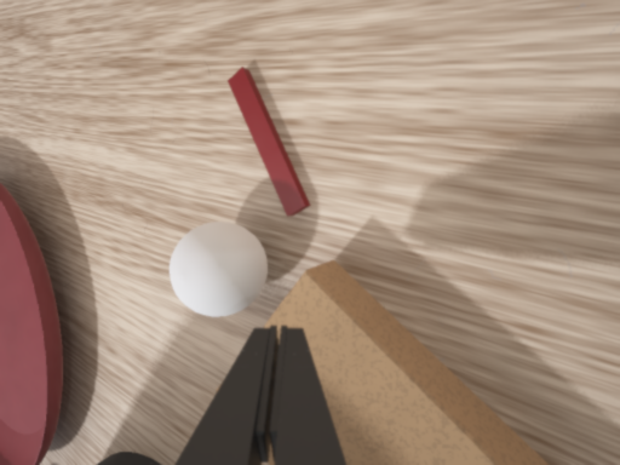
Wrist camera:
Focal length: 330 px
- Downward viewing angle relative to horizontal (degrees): 60
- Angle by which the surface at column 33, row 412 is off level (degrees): 0
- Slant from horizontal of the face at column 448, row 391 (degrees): 90
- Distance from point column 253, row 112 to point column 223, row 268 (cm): 6.9
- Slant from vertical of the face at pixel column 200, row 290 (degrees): 65
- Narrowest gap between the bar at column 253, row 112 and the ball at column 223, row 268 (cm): 1.6
